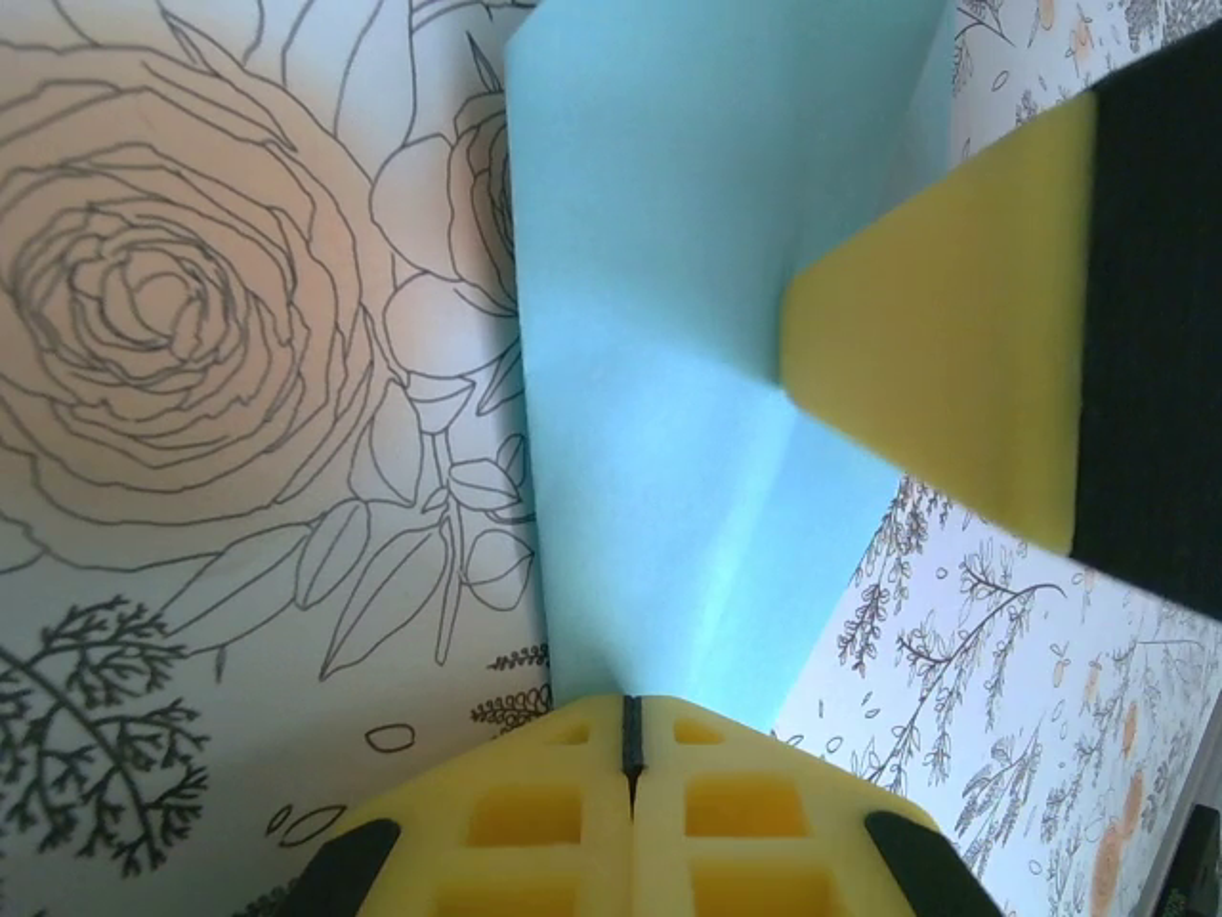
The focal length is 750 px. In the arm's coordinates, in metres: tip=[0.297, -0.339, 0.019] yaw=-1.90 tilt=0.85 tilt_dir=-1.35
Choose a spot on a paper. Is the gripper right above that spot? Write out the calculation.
Paper: at (701, 144)
Going straight down, the gripper lands at: (606, 721)
Offset right in the picture ~ 0.007 m
Offset up in the picture ~ 0.072 m
Picture right, in the arm's axes = (cos(yaw), sin(yaw)) = (cos(-1.90), sin(-1.90)) = (-0.323, -0.946)
Picture up, in the arm's axes = (-sin(yaw), cos(yaw)) = (0.946, -0.323)
Move = offset right * picture right + offset up * picture up = 0.007 * (-0.323, -0.946) + 0.072 * (0.946, -0.323) = (0.066, -0.030) m
Target = tip + move = (0.297, -0.339) + (0.066, -0.030) = (0.363, -0.369) m
Length of the move = sqrt(0.066**2 + (-0.030)**2) = 0.072 m
Lined up (within 0.02 m)? 0.072 >= 0.02, so no
